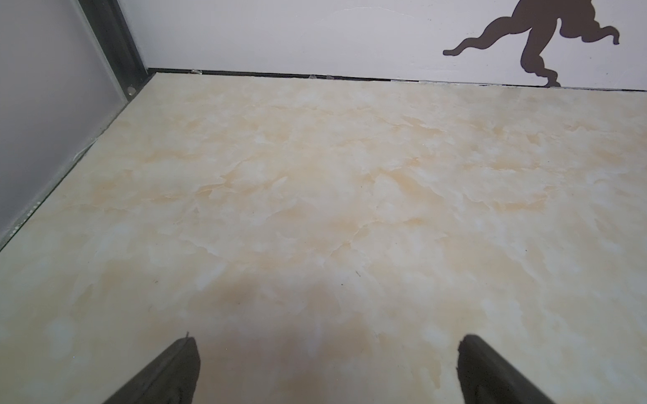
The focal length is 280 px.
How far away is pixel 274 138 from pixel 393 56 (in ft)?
0.80

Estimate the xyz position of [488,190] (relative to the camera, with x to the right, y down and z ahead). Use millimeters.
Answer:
(154, -11, 261)

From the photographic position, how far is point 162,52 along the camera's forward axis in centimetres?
41.1

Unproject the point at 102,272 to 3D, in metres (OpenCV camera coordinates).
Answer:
(-0.152, 0.045, 0.192)

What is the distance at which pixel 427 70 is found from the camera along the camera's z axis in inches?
16.84

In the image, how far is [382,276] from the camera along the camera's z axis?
0.20 metres

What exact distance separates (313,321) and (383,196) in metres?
0.12

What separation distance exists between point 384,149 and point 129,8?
39.1 cm

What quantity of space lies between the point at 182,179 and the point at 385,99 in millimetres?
257

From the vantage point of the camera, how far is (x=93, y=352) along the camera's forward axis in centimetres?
16.1

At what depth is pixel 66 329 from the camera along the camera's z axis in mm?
168

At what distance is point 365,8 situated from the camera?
1.249 ft

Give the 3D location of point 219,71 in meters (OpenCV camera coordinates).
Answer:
(-0.160, -0.189, 0.427)

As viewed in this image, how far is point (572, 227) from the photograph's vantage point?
9.30 inches

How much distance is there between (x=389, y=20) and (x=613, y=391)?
41.7cm

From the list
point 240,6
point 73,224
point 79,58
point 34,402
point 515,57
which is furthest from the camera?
point 515,57

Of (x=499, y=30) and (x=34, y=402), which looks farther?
(x=499, y=30)

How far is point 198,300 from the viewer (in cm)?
18.3

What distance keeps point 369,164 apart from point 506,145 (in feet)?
0.53

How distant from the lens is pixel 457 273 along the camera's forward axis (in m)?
0.20

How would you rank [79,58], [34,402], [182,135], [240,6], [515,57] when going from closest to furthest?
1. [34,402]
2. [182,135]
3. [79,58]
4. [240,6]
5. [515,57]

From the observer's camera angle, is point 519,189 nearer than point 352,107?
Yes

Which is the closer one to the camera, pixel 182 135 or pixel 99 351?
pixel 99 351
